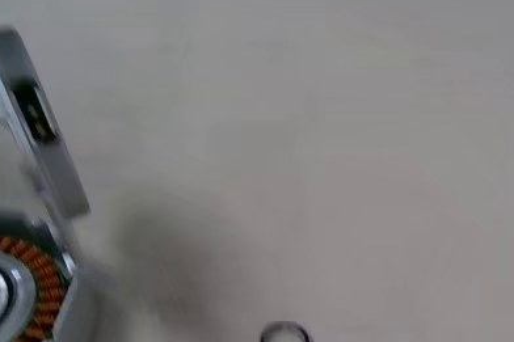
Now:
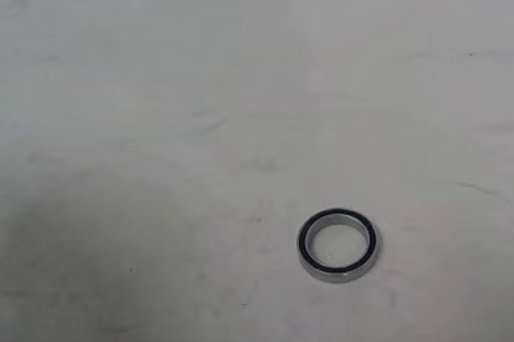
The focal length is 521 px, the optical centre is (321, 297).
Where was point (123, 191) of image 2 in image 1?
[203, 225]
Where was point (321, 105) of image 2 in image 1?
[326, 204]
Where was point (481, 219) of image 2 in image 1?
[398, 278]
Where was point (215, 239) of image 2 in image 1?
[249, 258]
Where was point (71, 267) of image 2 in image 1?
[166, 256]
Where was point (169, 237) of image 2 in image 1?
[224, 252]
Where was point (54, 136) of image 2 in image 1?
[169, 189]
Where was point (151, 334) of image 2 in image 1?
[203, 295]
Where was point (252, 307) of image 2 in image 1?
[261, 293]
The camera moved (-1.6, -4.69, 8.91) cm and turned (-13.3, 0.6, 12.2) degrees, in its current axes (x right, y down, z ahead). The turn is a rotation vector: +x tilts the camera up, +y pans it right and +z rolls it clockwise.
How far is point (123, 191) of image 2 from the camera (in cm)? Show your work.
Same point in image 1: (203, 225)
Lens distortion: small
Corrected for the turn = (203, 225) rotated by (13.3, -0.6, -12.2) degrees = (164, 126)
Disparity in y = 126 - 191 = -65 px
Pixels from centre = 126 - 297 = -171 px
Depth = (focal length · move down - pixels from centre · move ahead) / disparity = (521 · (-4.69) - (-171) · 8.91) / (-65) = (-2443.49 - (-1523.61)) / (-65) = -919.88 / (-65) = 14.2 cm
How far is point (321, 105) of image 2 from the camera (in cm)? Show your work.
Same point in image 1: (326, 204)
Lens distortion: small
Corrected for the turn = (326, 204) rotated by (13.3, -0.6, -12.2) degrees = (286, 74)
Disparity in x = 286 - 321 = -35 px
Pixels from centre = 286 - 321 = -35 px
Depth = (focal length · move right - pixels from centre · move ahead) / disparity = (521 · (-1.6) - (-35) · 8.91) / (-35) = (-833.6 - (-311.85)) / (-35) = -521.75 / (-35) = 14.9 cm
